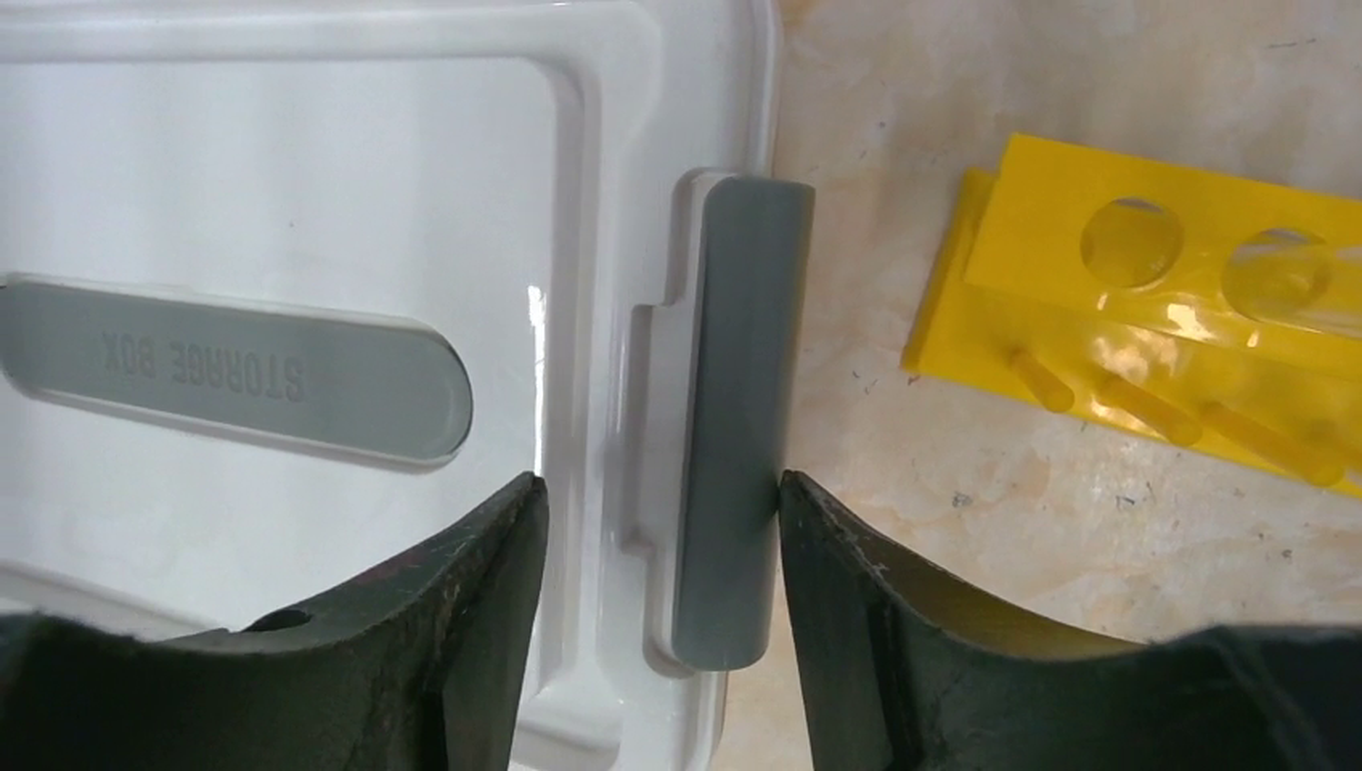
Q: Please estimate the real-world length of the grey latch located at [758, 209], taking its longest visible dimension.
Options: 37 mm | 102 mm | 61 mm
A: 102 mm
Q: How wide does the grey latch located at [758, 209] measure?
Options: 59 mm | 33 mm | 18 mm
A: 18 mm
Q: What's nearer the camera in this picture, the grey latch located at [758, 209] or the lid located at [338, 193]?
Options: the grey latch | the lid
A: the grey latch
